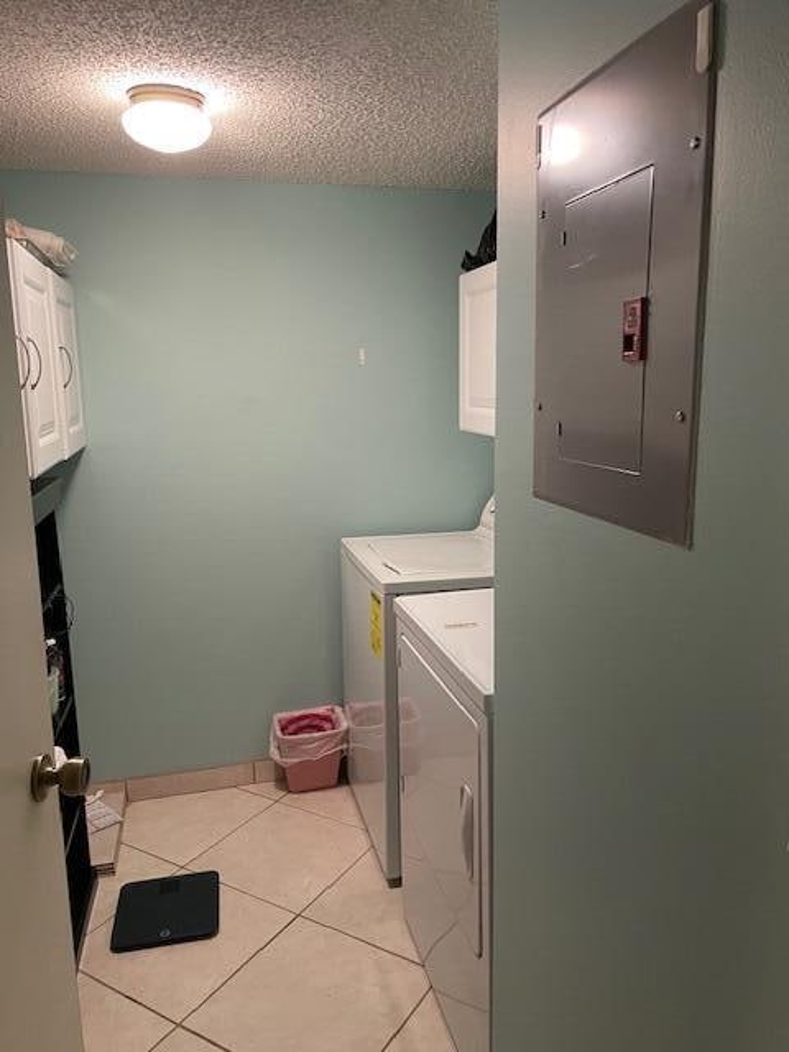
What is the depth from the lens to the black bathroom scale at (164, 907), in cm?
235.9
